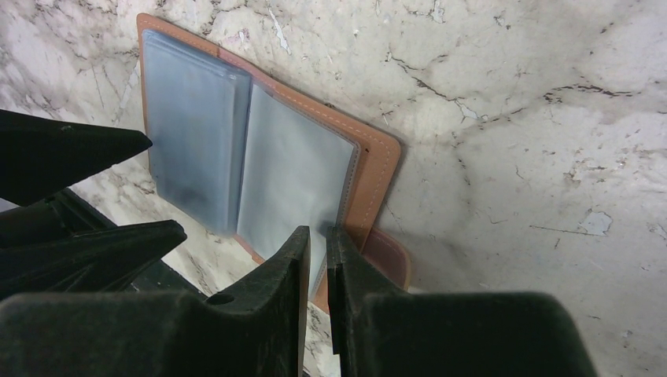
Input: As seen in the photo, which lies farther from the camera: point column 105, row 43 or point column 189, row 143?
Output: Point column 105, row 43 lies farther out.
Input: As seen in the photo, which lies farther from the camera: point column 130, row 29 or point column 163, row 224?
Output: Point column 130, row 29 lies farther out.
Input: As seen in the photo, which lies farther from the camera: point column 450, row 129 or point column 48, row 137?
Output: Point column 48, row 137 lies farther out.
Input: What depth does the camera see point column 286, row 65 at?
Output: 0.142 m from the camera.
Input: How far is point column 286, row 65 from point column 48, row 137?
Output: About 0.118 m, straight-line.
Input: How far is point column 105, row 43 located from point column 189, row 143?
Output: My estimate is 0.111 m.
